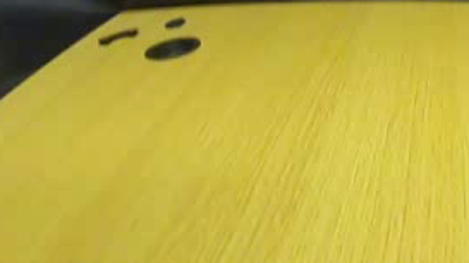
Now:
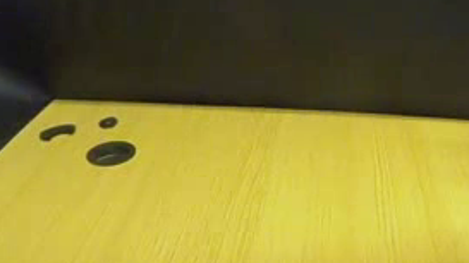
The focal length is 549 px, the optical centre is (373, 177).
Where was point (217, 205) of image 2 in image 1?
[288, 95]
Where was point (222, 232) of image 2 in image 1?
[289, 122]
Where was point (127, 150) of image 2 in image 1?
[190, 45]
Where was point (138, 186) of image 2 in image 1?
[198, 81]
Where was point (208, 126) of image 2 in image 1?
[290, 22]
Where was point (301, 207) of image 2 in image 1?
[392, 94]
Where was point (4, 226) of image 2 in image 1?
[39, 130]
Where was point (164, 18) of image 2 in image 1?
out of view
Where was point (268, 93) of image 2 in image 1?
out of view
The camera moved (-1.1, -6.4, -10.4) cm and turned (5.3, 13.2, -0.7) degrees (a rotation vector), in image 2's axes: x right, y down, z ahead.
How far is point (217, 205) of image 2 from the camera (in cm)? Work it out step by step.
Same point in image 1: (288, 95)
Lens distortion: too large to triangulate
Estimated depth ≈ 48.7 cm
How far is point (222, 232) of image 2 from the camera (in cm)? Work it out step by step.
Same point in image 1: (289, 122)
Lens distortion: too large to triangulate
Estimated depth ≈ 45.3 cm
